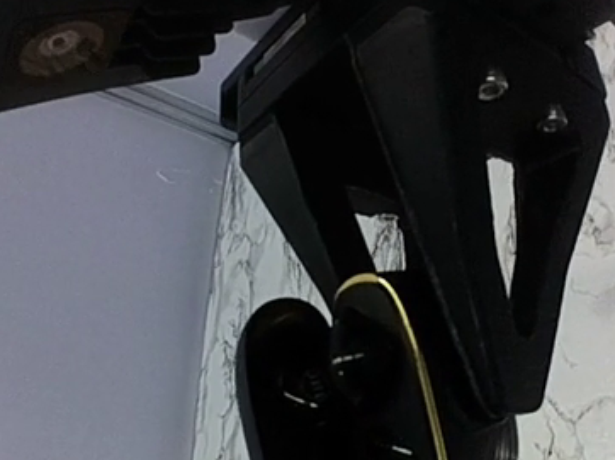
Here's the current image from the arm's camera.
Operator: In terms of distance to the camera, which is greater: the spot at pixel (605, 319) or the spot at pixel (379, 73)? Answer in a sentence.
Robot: From the camera's viewpoint, the farther of the spot at pixel (605, 319) and the spot at pixel (379, 73) is the spot at pixel (605, 319).
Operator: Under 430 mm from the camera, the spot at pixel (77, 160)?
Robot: no
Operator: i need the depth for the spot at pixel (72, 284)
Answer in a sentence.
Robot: Relative to the camera, the spot at pixel (72, 284) sits at a depth of 701 mm.
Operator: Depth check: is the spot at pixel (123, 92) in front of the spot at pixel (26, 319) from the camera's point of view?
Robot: no
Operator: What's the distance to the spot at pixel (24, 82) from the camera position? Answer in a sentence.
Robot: In camera coordinates, the spot at pixel (24, 82) has a depth of 91 mm.
